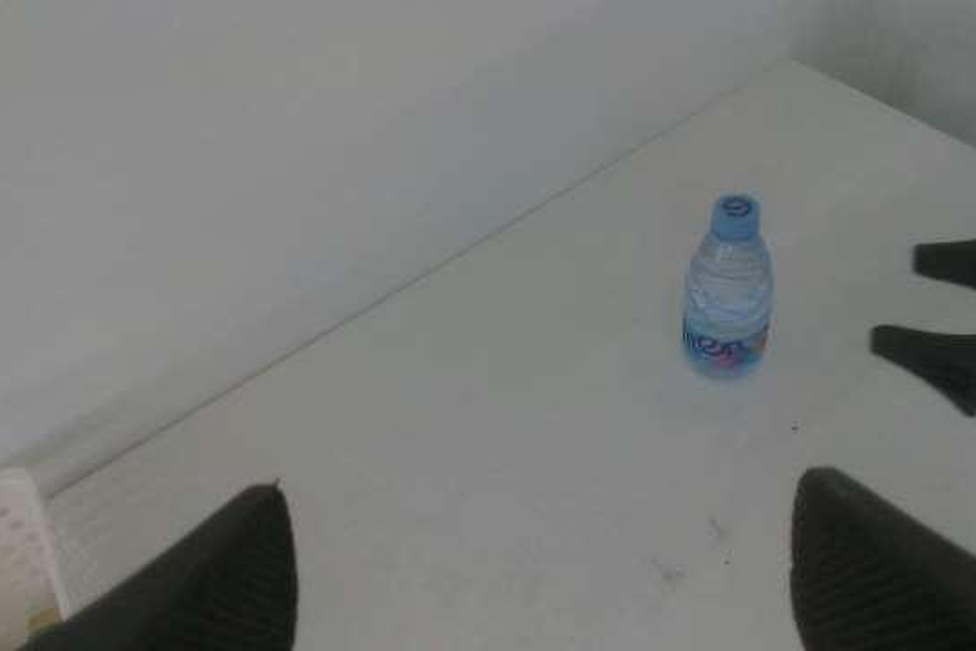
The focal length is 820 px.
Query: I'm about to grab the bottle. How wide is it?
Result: 2.3 inches
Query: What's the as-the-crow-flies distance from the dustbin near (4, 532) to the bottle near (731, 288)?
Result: 20.2 inches
